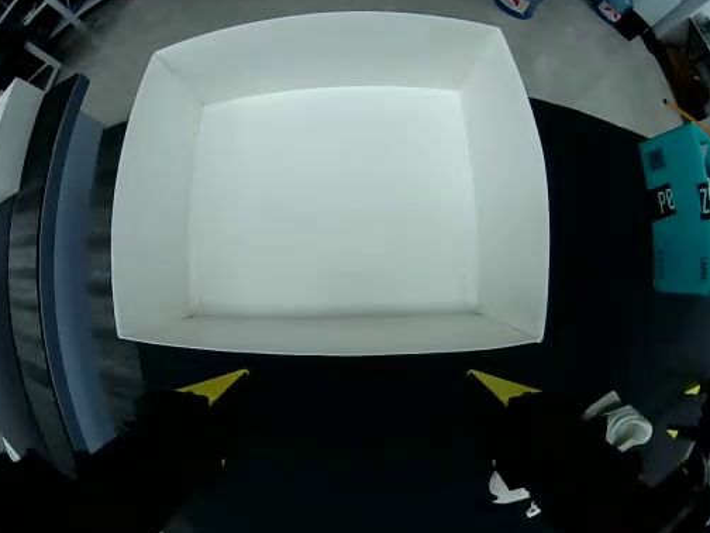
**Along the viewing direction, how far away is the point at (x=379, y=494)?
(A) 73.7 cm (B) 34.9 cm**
B

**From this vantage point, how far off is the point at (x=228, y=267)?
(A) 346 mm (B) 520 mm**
A

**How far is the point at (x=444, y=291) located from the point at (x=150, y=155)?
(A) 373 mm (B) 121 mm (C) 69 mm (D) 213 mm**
A

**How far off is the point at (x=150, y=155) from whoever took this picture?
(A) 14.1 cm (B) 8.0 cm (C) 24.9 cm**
C

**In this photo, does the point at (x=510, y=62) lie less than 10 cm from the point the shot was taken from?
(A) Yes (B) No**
B

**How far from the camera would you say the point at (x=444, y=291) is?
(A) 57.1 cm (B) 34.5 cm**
B

